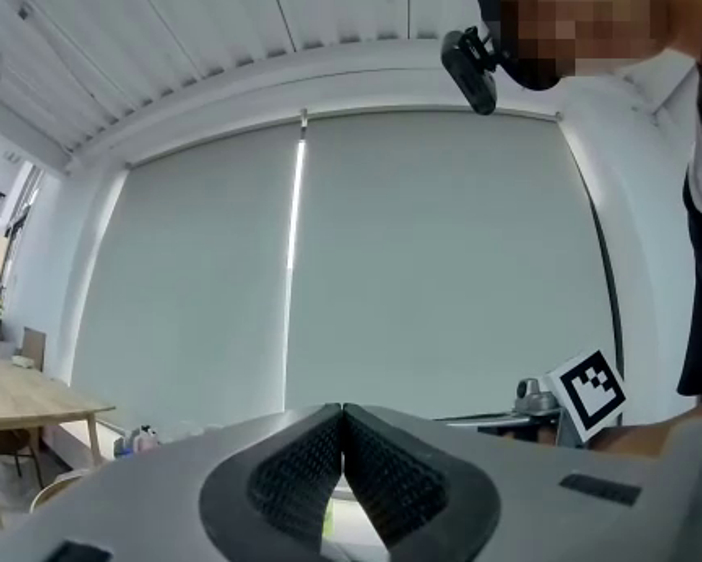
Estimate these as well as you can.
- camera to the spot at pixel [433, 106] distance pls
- Its depth is about 1.323 m.
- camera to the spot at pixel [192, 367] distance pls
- Its depth is about 1.142 m.
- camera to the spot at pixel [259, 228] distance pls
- Its depth is about 1.284 m.
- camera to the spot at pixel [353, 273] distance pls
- Its depth is about 1.135 m.
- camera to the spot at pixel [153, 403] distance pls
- Its depth is about 1.112 m.
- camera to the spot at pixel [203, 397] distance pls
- Its depth is about 1.099 m.
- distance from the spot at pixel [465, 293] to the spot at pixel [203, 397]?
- That's roughly 1.405 m.
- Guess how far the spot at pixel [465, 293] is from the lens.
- Depth: 1.049 m.
